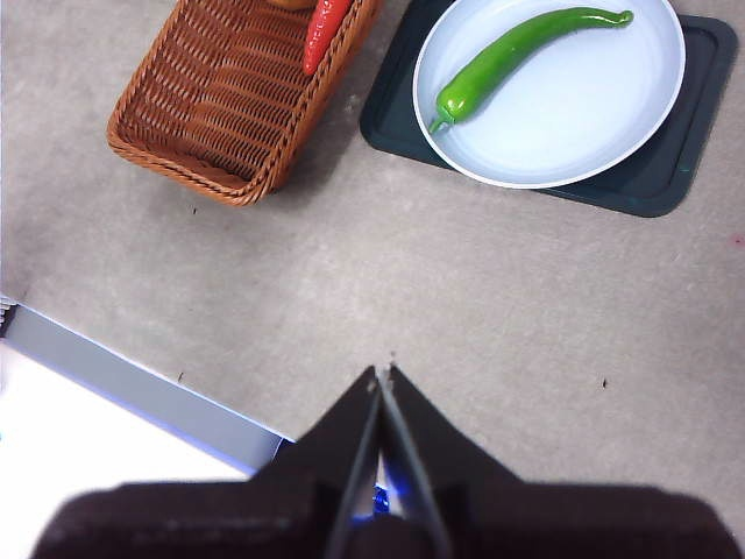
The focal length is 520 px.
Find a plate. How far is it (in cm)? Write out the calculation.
Location: (596, 92)
Edge pixels: (413, 94), (678, 94)
Size in pixels = 678 − 413 = 265 px
Physical size ≈ 19.1 cm
Distance from the camera = focal length × physical size ÷ size in pixels = 520 × 19.1 ÷ 265 = 37.5 cm
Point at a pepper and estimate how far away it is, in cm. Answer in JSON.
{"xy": [461, 98], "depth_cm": 41.1}
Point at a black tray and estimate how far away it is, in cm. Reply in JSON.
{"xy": [647, 185], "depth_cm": 38.2}
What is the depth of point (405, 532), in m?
0.06
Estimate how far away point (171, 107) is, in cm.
51.9
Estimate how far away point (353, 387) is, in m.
0.12
